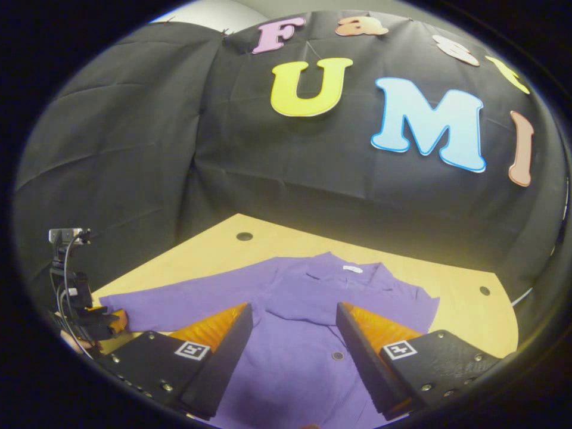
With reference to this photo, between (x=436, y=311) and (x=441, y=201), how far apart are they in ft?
1.18

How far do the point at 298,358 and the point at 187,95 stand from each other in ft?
3.80

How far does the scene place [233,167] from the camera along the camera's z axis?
0.75 metres

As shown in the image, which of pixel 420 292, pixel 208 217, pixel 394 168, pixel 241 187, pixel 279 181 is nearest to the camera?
pixel 420 292

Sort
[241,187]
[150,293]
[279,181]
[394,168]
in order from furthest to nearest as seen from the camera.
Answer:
1. [241,187]
2. [279,181]
3. [394,168]
4. [150,293]

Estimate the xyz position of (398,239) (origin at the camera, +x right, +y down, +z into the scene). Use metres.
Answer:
(0.367, 0.093, 0.546)

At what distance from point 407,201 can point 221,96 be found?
0.87 metres

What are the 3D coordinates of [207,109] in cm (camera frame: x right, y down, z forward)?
(-37.7, -55.4, 71.7)

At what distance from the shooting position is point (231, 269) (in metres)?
0.46

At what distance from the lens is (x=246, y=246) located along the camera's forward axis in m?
0.57

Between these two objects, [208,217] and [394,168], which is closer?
[394,168]

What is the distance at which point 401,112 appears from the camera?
411mm

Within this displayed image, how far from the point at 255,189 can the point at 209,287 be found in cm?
46.7

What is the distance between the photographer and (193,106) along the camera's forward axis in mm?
734

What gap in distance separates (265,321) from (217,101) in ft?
3.03

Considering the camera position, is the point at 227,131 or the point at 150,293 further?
the point at 227,131

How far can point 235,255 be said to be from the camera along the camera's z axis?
517 millimetres

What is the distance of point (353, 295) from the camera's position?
0.37 m

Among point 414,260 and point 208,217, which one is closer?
point 414,260

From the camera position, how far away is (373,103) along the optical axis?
0.45 metres

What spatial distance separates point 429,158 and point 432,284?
0.42 metres

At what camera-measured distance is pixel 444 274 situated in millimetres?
429

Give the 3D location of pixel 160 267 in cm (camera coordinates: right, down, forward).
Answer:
(-34.0, 15.8, 41.7)
